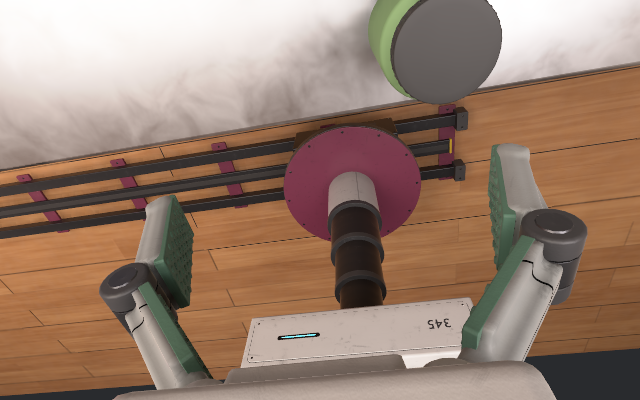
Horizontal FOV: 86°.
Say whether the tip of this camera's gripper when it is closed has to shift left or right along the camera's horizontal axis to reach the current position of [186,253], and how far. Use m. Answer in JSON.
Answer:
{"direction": "left", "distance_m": 0.061}

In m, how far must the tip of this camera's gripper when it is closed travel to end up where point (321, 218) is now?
1.105

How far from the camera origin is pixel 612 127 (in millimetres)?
1309

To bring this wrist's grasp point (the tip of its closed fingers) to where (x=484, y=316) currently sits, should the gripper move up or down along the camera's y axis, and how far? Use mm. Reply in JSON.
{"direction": "down", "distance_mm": 30}

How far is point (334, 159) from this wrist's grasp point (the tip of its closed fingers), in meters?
0.981

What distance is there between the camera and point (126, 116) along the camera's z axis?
1.585 feet

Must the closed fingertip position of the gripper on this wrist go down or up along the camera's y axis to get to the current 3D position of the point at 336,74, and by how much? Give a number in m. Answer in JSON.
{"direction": "up", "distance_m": 0.158}

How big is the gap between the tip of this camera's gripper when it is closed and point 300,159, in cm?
98.6

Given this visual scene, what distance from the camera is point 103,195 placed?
1.518m

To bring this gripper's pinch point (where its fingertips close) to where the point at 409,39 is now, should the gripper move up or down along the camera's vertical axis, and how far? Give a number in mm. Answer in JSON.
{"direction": "up", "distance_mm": 123}

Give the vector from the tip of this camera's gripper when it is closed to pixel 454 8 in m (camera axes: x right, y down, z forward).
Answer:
(0.097, -0.141, 0.102)

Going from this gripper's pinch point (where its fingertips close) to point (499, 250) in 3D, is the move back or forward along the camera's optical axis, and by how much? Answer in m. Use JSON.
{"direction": "back", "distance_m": 0.045}

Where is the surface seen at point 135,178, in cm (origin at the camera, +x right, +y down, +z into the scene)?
(-79.8, -9.3, 149.7)

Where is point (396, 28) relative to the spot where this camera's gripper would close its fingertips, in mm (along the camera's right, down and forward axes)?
(58, -138, 126)

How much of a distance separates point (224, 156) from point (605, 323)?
2206mm

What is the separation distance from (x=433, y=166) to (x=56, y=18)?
1262 millimetres

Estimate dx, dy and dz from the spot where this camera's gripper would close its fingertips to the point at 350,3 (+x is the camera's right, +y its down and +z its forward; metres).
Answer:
(0.031, -0.224, 0.242)

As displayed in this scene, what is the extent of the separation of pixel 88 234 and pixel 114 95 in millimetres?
1509

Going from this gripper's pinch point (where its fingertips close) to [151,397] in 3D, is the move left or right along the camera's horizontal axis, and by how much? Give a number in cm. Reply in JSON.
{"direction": "left", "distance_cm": 3.4}

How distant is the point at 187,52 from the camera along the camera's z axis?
1.425 feet
